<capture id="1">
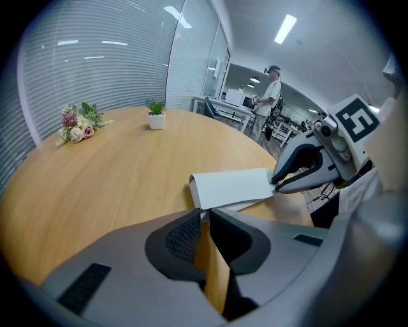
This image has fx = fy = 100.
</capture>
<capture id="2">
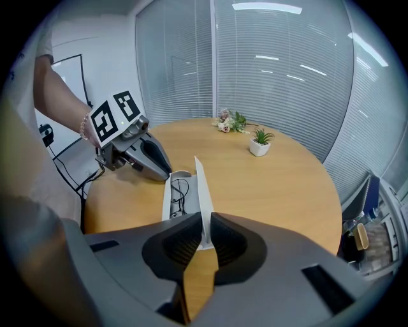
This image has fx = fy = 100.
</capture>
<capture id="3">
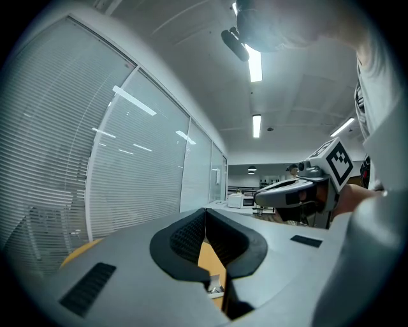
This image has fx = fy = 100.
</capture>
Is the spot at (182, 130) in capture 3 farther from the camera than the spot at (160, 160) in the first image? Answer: yes
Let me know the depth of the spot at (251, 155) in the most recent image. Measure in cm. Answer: 460.2
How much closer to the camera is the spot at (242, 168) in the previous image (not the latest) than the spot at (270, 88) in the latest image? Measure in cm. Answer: 176.2
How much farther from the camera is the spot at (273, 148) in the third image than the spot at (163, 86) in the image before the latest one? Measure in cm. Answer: 334.4
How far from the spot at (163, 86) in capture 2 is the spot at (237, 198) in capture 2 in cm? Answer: 131.0
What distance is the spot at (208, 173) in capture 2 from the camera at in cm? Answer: 24.9
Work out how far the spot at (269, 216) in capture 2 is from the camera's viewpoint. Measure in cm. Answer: 14.8
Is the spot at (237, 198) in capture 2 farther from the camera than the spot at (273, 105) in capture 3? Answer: no
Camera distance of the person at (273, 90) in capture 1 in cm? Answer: 117.5
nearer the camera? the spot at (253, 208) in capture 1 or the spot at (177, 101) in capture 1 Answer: spot at (253, 208) in capture 1
